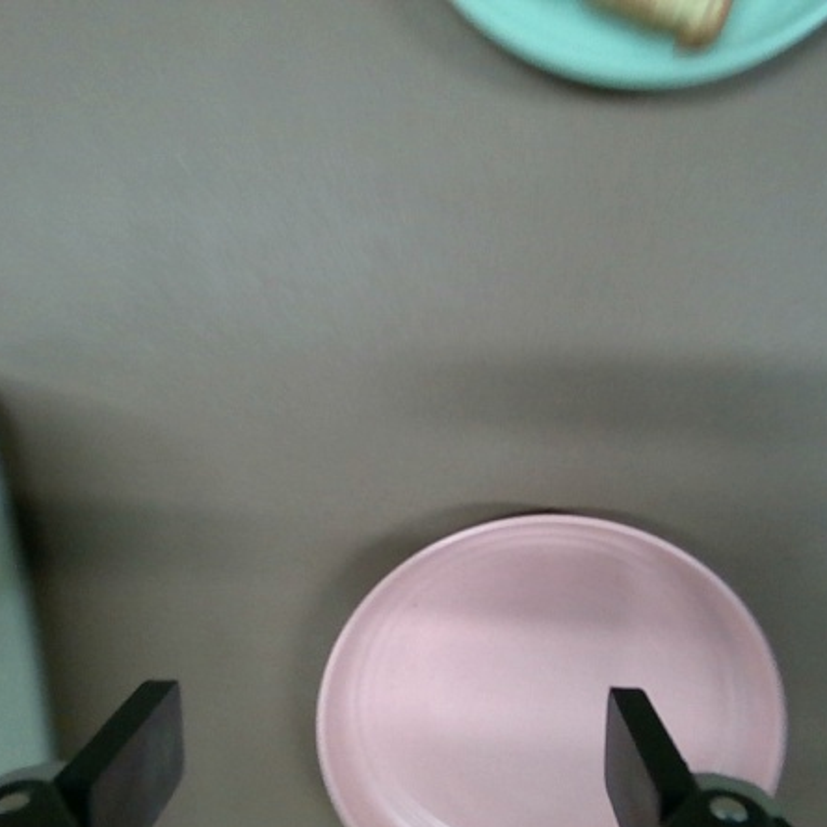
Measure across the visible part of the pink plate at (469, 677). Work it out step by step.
Actual size ≈ 20.0 cm
Opposite edges: (335, 802), (737, 599)
Size in pixels = √((737 - 335)² + (802 - 599)²) = 450 px
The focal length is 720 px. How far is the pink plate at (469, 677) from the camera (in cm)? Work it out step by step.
Depth = focal length · actual size / size in pixels = 720 · 20.0 / 450 = 32.0 cm
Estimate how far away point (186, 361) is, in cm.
31.1
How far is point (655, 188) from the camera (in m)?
0.29
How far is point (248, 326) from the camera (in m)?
0.31
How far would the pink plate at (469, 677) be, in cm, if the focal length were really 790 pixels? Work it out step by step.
Depth = focal length · actual size / size in pixels = 790 · 20.0 / 450 = 35.1 cm
